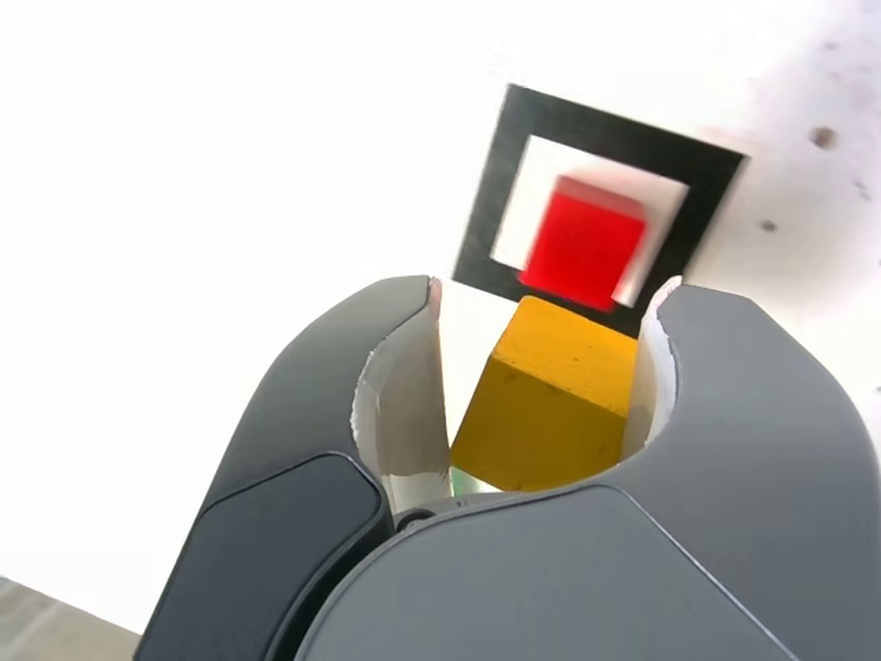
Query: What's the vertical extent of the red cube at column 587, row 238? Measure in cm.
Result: I'd say 4.0 cm.
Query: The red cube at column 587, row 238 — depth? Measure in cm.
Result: About 21.5 cm.
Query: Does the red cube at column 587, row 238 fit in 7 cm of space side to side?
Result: Yes.
